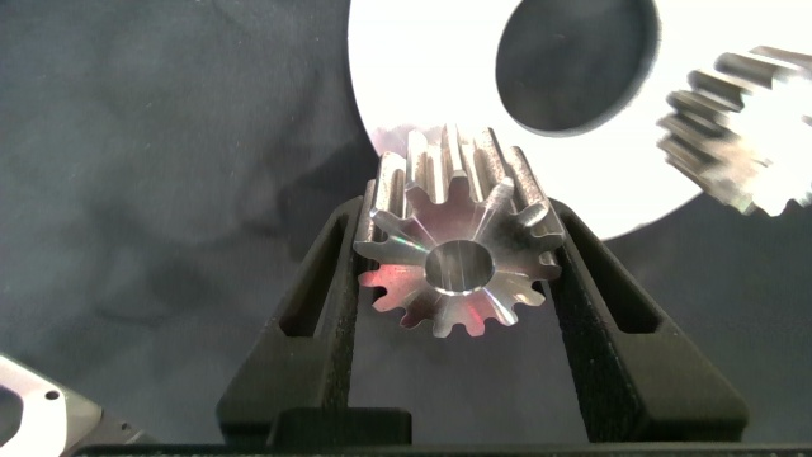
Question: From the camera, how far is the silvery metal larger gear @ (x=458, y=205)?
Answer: Approx. 9.0 cm.

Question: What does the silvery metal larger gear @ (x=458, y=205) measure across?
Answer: Approx. 4.7 cm.

